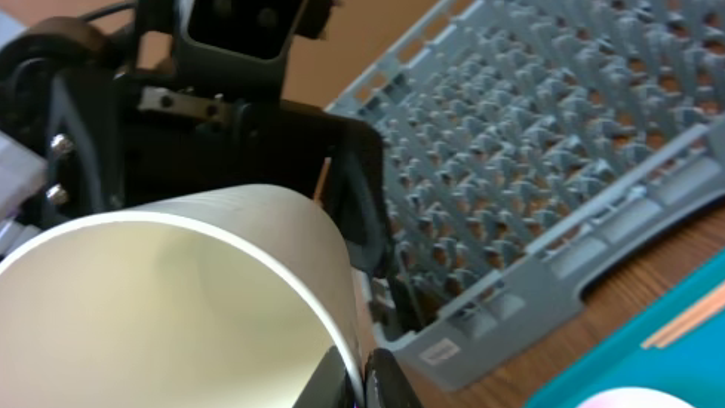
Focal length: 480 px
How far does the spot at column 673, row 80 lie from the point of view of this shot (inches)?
19.9
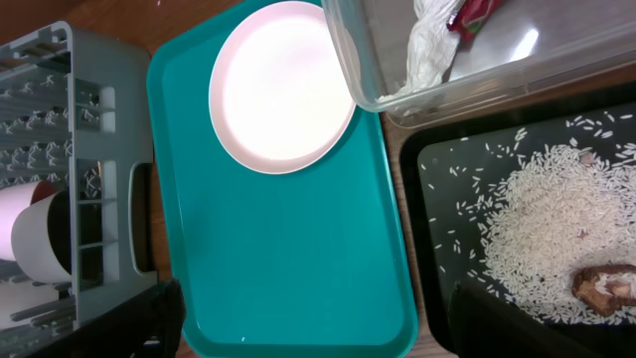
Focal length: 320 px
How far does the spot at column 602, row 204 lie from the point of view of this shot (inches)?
9.7
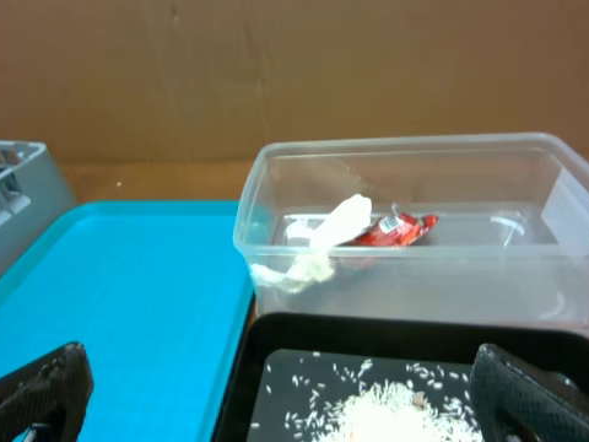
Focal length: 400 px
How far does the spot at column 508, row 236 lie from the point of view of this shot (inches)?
17.6
